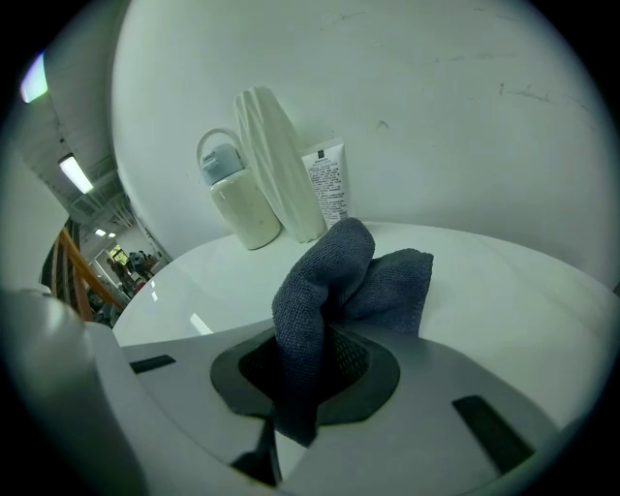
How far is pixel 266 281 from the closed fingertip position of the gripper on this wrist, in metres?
0.093

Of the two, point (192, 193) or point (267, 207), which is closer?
point (267, 207)

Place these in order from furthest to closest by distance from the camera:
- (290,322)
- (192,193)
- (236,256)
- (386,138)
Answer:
(192,193)
(236,256)
(386,138)
(290,322)

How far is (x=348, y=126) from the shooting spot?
14.2 centimetres

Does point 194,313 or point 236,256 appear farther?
point 236,256

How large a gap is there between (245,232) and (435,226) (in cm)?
29.5

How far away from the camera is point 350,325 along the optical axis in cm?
8.3

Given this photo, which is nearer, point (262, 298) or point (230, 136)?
point (262, 298)

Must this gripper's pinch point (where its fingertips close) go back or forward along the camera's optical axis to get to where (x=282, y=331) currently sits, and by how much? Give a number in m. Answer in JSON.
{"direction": "back", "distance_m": 0.036}

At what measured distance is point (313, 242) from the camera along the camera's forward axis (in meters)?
0.216

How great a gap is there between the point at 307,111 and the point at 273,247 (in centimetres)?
20.7

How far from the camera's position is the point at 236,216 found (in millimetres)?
225

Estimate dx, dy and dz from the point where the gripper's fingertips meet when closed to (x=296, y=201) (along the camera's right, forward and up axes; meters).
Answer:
(-0.009, 0.070, 0.107)

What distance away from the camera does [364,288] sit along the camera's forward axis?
0.095 m

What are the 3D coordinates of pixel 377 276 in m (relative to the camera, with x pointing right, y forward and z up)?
(0.046, 0.094, -0.021)

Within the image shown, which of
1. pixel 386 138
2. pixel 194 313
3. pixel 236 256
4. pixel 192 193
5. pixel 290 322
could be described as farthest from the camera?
pixel 192 193

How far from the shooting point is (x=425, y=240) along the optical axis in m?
0.143

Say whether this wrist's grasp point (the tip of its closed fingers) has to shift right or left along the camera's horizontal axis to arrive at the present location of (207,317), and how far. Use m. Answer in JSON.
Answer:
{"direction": "left", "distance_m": 0.132}

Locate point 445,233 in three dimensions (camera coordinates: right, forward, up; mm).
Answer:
(162, 139, 14)

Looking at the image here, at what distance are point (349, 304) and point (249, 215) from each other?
0.668 feet

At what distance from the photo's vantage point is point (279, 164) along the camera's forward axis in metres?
0.149

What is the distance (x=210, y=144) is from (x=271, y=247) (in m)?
0.209

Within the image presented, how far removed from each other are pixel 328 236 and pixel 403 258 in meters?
0.056

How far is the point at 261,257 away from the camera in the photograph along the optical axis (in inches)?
9.31

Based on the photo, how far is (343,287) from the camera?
0.092 metres

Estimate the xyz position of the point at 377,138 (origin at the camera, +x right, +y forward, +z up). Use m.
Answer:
(0.077, 0.137, 0.123)

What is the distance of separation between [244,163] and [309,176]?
12.9 cm
